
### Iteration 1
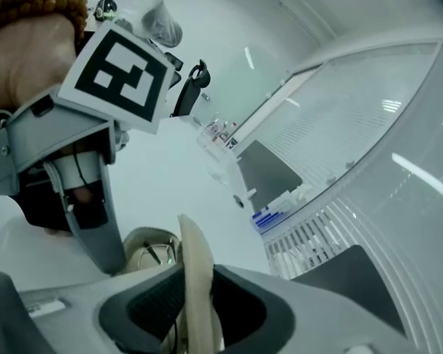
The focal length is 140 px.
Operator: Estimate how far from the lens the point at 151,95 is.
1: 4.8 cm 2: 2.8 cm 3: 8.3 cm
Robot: 3: 8.3 cm
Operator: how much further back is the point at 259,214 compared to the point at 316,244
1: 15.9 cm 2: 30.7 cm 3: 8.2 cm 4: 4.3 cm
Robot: 1: 15.9 cm

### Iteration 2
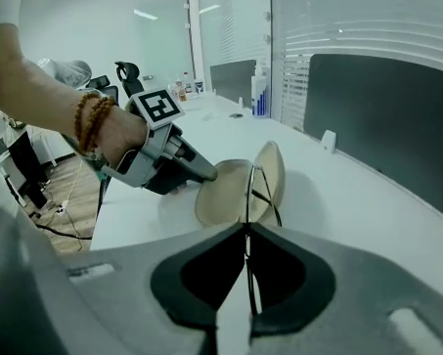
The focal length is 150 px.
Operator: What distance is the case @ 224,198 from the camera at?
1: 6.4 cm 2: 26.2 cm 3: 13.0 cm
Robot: 2: 26.2 cm
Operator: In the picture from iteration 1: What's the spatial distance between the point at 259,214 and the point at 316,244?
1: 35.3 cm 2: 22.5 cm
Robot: 2: 22.5 cm
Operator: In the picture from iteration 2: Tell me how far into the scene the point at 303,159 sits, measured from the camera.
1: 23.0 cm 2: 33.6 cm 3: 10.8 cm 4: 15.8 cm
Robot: 2: 33.6 cm

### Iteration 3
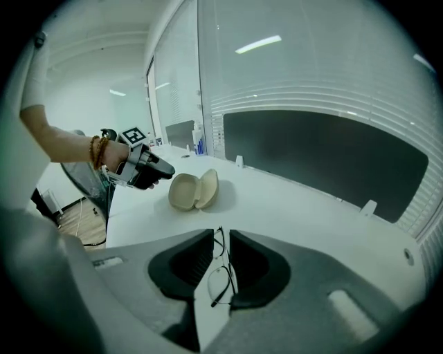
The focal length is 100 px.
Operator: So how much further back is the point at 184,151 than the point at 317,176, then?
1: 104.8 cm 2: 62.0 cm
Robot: 2: 62.0 cm
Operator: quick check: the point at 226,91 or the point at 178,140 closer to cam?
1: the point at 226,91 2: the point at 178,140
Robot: 1: the point at 226,91
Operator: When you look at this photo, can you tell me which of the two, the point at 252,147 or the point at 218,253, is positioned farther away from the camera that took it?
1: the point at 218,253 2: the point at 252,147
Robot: 2: the point at 252,147
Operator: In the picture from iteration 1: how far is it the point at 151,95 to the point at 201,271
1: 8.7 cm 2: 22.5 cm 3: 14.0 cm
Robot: 3: 14.0 cm
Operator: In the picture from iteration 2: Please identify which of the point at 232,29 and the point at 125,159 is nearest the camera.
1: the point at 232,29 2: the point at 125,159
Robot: 2: the point at 125,159
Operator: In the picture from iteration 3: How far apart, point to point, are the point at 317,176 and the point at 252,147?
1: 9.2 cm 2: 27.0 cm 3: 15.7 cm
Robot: 2: 27.0 cm
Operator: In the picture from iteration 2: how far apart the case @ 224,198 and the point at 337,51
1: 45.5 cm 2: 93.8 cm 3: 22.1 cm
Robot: 1: 45.5 cm
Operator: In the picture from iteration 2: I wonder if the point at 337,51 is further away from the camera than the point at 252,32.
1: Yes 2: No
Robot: 2: No
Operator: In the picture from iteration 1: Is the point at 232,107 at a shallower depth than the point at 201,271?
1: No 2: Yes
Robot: 1: No
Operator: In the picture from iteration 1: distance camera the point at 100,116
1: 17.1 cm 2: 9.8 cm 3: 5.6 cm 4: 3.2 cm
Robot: 3: 5.6 cm
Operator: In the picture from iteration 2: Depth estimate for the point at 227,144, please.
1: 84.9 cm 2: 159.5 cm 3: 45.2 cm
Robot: 3: 45.2 cm
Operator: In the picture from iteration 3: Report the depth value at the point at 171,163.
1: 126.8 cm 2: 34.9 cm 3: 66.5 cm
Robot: 3: 66.5 cm
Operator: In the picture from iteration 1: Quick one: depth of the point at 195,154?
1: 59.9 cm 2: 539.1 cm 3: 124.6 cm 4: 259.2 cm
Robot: 1: 59.9 cm
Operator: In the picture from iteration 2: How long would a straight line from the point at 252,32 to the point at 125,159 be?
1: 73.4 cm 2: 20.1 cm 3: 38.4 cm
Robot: 1: 73.4 cm
